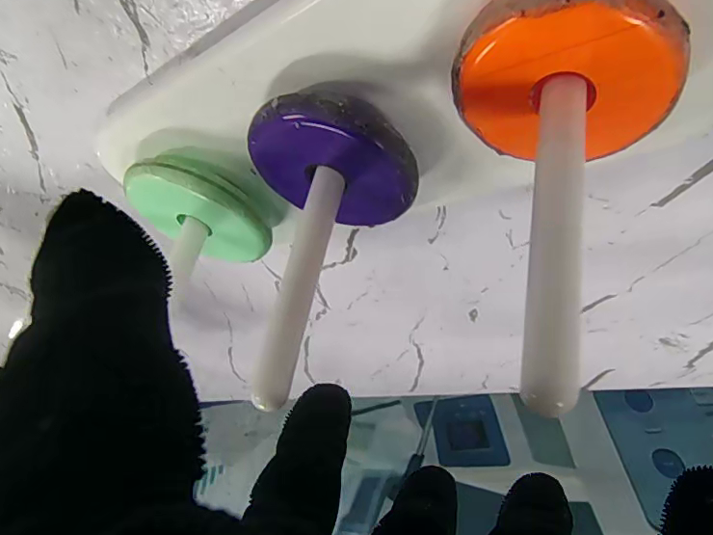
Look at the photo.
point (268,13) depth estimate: 5.9 inches
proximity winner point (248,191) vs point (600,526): Point (248,191)
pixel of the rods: (554,246)
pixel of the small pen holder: Not visible
